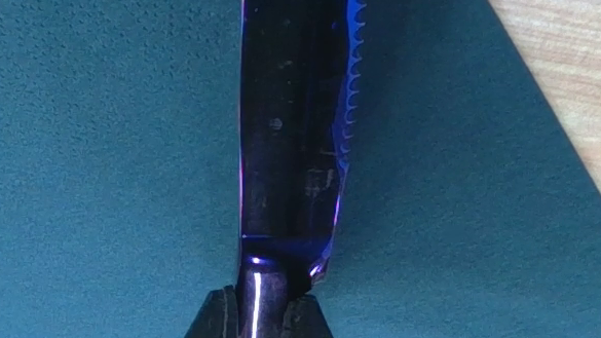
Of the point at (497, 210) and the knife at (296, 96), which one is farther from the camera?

the point at (497, 210)

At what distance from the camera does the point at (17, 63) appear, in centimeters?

13.1cm

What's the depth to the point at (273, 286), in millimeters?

131mm

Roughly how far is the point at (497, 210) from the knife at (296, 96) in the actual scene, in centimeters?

5.0cm

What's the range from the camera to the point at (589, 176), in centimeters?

12.8cm

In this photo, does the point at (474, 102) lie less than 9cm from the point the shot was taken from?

no

